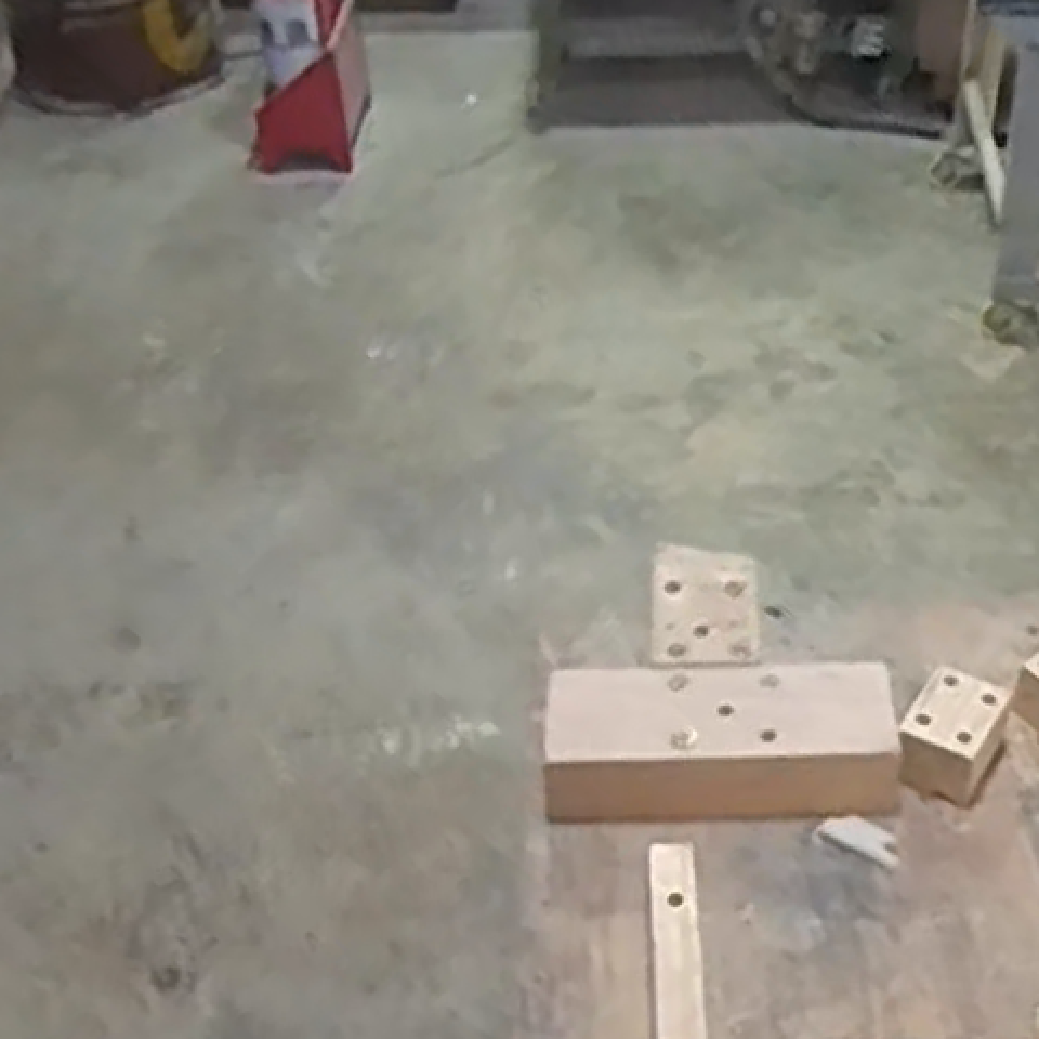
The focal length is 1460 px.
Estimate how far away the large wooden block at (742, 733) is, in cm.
97.9
